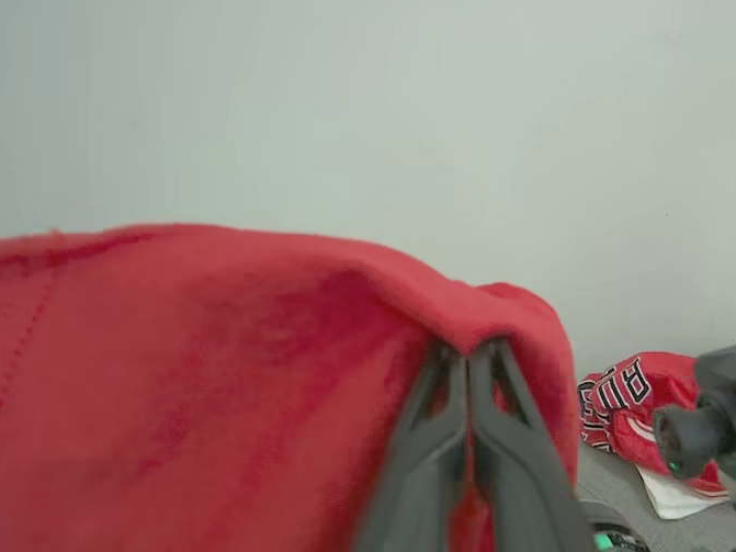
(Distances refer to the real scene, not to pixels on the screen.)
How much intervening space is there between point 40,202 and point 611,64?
76.9 cm

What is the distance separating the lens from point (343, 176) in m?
0.673

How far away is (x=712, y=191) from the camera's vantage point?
1019 mm

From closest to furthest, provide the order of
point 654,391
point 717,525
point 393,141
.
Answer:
point 717,525
point 654,391
point 393,141

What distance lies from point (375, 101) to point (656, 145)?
1.829 ft

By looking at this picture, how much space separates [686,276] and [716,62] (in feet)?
1.447

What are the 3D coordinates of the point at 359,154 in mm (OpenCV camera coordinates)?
(-8, -148, 672)

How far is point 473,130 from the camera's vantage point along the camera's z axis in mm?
727

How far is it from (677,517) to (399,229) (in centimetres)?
47.6

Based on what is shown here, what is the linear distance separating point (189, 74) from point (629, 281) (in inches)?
33.10

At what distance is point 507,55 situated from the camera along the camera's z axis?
0.709 meters

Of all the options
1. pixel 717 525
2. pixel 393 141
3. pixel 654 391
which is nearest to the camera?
pixel 717 525

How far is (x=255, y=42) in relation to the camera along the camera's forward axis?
1.911 ft

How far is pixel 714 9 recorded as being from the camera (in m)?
0.847

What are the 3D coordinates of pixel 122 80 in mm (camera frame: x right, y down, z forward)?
(-228, -183, 547)

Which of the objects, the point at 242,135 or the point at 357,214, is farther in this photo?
the point at 357,214

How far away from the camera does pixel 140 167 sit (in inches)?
22.81

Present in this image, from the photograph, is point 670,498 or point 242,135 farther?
point 242,135

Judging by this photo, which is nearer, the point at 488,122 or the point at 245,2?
the point at 245,2

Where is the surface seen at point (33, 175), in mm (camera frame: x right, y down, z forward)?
(-306, -92, 544)

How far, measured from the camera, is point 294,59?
0.605 metres

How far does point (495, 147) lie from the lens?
75.3 cm

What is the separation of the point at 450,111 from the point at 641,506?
0.526m
